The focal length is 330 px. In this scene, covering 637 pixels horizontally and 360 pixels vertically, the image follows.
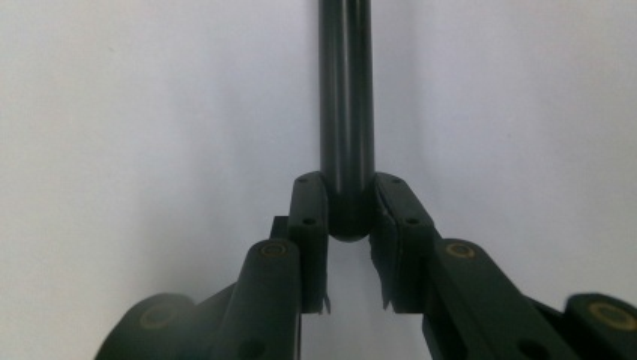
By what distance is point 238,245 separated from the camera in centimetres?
13.5

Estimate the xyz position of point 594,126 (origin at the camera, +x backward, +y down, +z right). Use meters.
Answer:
(-0.118, -0.019, 0.100)

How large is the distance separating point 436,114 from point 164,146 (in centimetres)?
11.3

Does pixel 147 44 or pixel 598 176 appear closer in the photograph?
pixel 598 176

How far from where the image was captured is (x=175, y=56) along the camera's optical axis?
14.0 cm

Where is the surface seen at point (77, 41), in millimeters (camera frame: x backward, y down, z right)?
(-146, -63, -109)

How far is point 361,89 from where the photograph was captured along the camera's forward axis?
0.09m

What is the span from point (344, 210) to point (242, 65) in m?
0.08

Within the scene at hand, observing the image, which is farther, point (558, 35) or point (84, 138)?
point (84, 138)

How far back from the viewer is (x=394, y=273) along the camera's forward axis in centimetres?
7.5

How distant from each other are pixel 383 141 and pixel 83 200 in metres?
0.13

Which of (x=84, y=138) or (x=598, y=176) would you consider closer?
(x=598, y=176)

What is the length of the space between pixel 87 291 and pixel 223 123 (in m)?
0.10

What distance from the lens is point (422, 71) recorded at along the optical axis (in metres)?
0.13

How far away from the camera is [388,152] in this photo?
0.418 feet

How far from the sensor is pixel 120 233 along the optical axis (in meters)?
0.14

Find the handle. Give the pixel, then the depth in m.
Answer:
(346, 113), 0.089 m

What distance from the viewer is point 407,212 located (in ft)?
0.25
